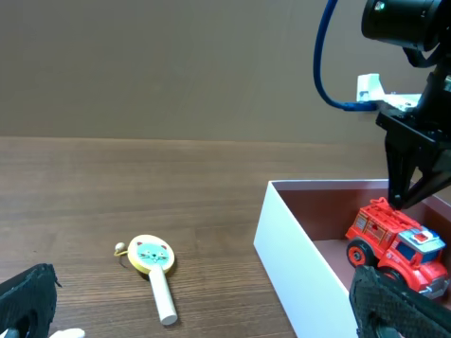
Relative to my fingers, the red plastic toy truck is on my right.
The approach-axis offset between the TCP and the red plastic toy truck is 176 millimetres.
